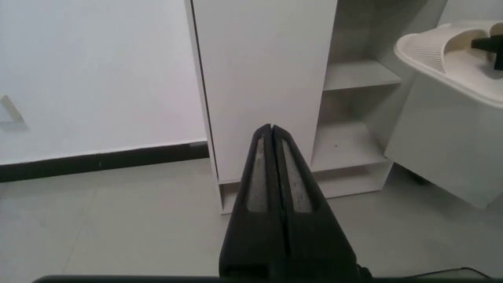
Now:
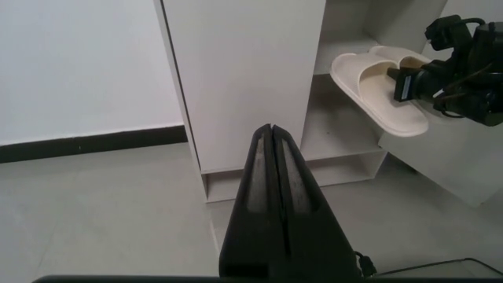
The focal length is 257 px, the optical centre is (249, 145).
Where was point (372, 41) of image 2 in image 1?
[375, 62]
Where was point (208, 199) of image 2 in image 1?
[224, 210]
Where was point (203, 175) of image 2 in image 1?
[220, 186]
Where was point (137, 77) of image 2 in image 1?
[158, 97]
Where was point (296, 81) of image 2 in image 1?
[308, 95]
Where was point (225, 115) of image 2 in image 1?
[245, 127]
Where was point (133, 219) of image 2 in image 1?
[152, 230]
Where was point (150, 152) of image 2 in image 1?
[167, 167]
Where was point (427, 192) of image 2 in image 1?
[434, 202]
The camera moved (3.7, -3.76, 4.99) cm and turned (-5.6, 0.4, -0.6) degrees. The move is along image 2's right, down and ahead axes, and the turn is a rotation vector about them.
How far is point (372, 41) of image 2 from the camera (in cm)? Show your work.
Same point in image 1: (375, 62)
Lens distortion: small
Without the rotation = (375, 62) rotated by (5.6, -0.4, 0.6) degrees = (378, 35)
Disparity in x = 378 − 372 = 6 px, too small to triangulate
Depth by eye ≈ 70.2 cm
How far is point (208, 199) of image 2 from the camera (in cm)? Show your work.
Same point in image 1: (224, 210)
Lens distortion: small
Without the rotation = (224, 210) rotated by (5.6, -0.4, 0.6) degrees = (222, 184)
Disparity in y = 184 − 199 = -15 px
Pixels from centre = 184 − 145 = 39 px
Depth = (focal length × move down − pixels from centre × move ahead) ÷ disparity = (257 × (-3.76) − 39 × 4.99) ÷ (-15) = (-966.32 − 194.61) ÷ (-15) = -1160.93 ÷ (-15) = 77.4 cm
